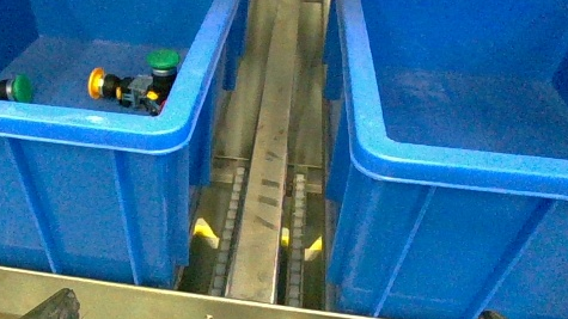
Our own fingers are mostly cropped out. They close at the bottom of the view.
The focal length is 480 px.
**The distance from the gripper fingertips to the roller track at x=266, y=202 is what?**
326mm

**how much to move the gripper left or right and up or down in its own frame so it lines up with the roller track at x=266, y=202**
right: 24mm; down: 140mm

